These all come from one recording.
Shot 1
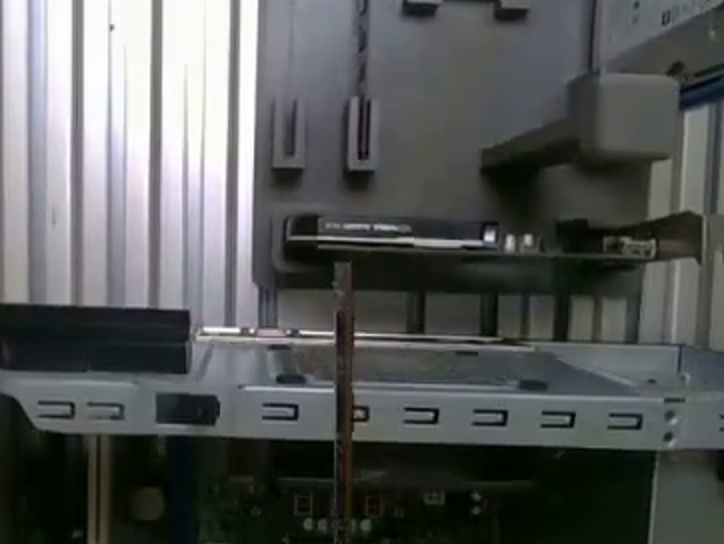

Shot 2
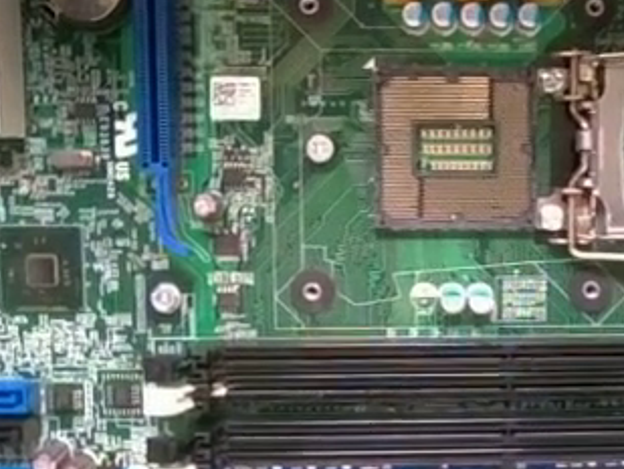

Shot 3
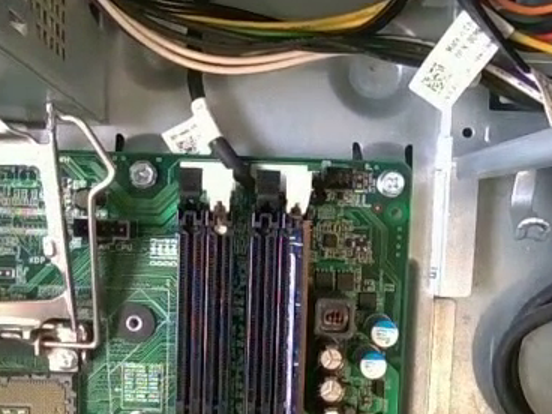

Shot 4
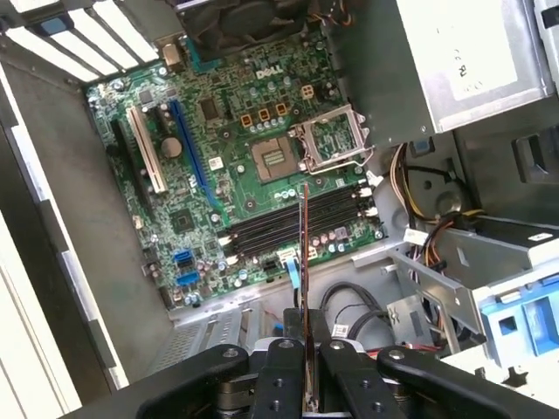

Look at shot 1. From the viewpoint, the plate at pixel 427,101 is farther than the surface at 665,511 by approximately 133 millimetres.
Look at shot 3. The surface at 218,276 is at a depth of 167 millimetres.
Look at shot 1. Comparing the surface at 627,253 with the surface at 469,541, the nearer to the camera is the surface at 627,253.
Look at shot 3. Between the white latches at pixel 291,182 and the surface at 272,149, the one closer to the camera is the white latches at pixel 291,182.
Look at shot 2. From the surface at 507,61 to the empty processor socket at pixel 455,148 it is 26 millimetres.
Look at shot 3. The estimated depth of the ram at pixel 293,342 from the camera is 155 millimetres.
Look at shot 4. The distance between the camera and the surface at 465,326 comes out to 271 millimetres.
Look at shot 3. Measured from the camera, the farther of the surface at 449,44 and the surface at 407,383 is the surface at 407,383.
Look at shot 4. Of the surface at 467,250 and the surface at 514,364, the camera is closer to the surface at 514,364.
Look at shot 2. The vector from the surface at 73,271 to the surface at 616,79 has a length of 151 millimetres.
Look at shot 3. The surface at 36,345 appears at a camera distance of 163 millimetres.
